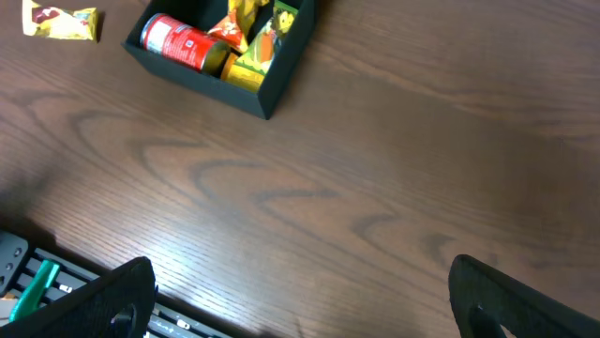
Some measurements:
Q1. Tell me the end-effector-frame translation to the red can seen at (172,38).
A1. left 0.166 meters, then up 0.060 meters, then forward 0.356 meters

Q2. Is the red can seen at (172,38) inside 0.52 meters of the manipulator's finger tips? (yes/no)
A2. yes

